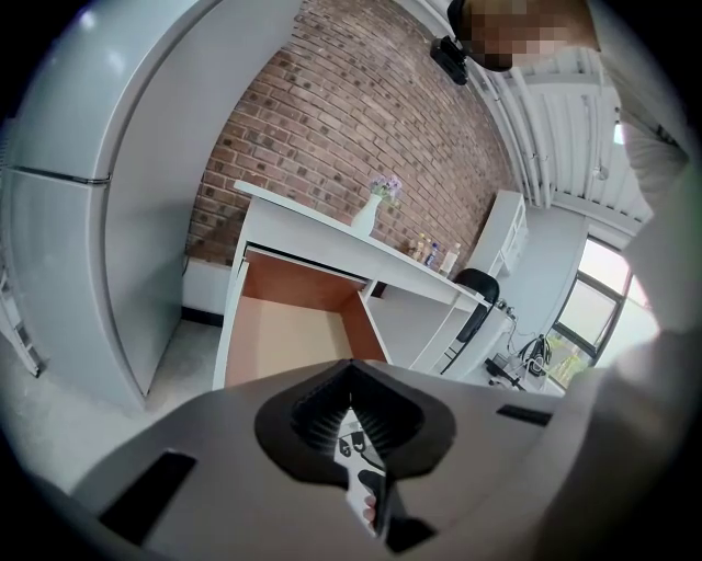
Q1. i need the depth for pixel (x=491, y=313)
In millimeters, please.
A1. 1208 mm

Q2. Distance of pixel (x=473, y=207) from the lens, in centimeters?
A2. 130.0 cm

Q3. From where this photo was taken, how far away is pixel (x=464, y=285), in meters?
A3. 1.430 m

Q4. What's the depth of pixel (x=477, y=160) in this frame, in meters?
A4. 1.079 m

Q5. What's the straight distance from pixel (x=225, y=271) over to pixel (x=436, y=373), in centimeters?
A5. 178.6 cm

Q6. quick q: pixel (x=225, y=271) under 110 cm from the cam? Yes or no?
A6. yes

